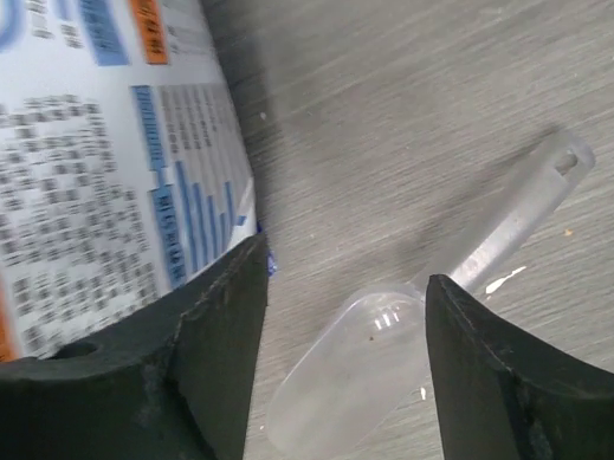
range to the scoop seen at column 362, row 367 from gripper tips: 18.9cm
